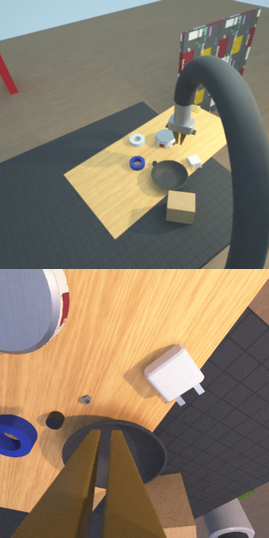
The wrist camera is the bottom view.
Taking 34 cm as the threshold, is the plug near x=174, y=374 beyond it from the camera?
Answer: no
The bowl near x=136, y=442 is how far from the camera? Answer in cm.
Answer: Depth: 24.1 cm.
What depth would a depth sensor at the camera report for the can near x=7, y=305? Answer in cm.
Answer: Approximately 11.5 cm.
distance camera the nut near x=86, y=401
Answer in cm.
Answer: Approximately 20.2 cm.
Which is more close to camera, the box near x=172, y=506 or the cap near x=54, y=420?
Answer: The cap, by the look of it.
From where this photo was taken, how far away is the spot at pixel x=12, y=361? Answer in cm.
Answer: The depth is 17.2 cm.
